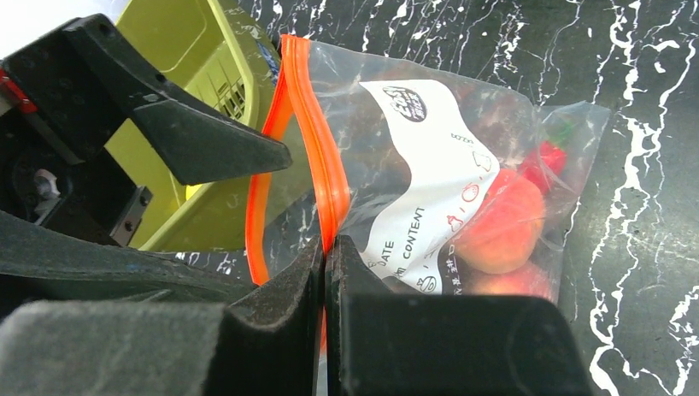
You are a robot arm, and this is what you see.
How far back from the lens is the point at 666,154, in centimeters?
30.6 centimeters
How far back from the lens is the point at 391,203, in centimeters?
15.4 centimeters
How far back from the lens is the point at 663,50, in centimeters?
32.0 centimeters
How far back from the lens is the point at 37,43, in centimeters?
15.8 centimeters
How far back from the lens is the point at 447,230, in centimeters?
17.6 centimeters
